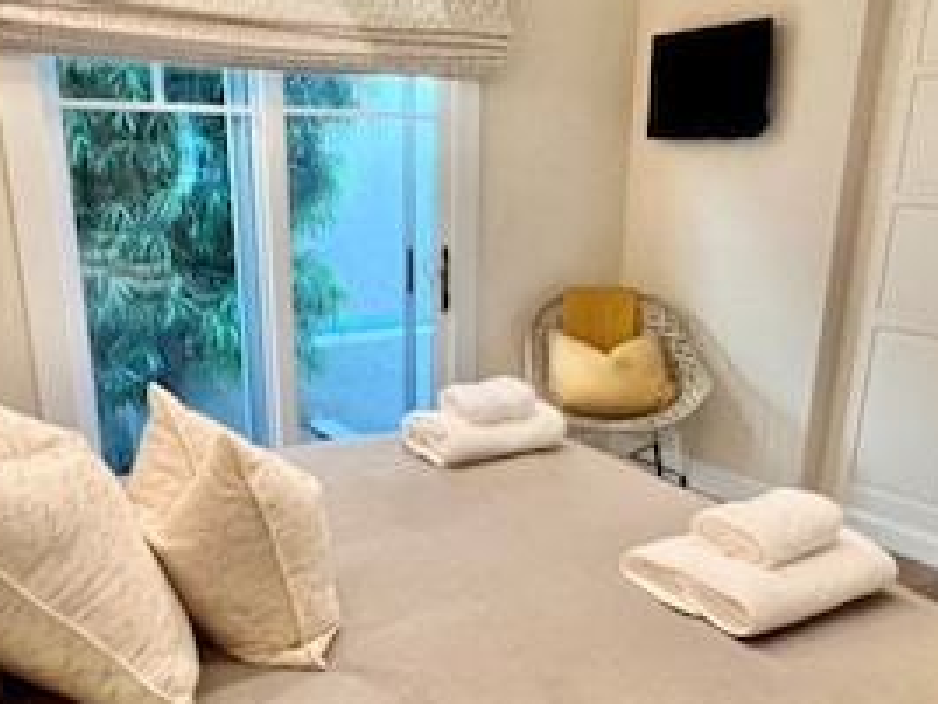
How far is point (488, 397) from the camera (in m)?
2.232
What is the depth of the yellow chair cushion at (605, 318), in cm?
364.5
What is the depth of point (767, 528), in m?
1.445
